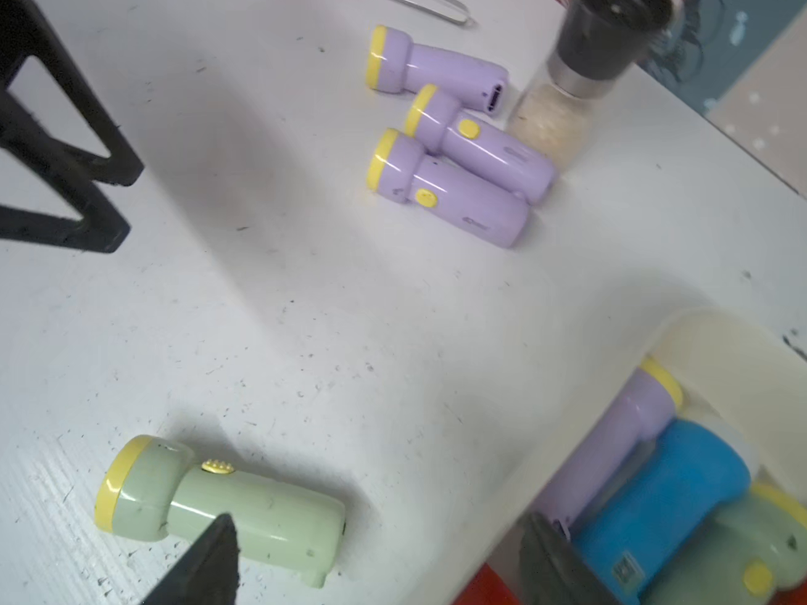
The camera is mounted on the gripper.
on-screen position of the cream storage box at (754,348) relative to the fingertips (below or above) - Above.
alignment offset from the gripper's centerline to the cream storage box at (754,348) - Right by 8in, then down by 2in.
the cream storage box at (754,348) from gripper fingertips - 10in.
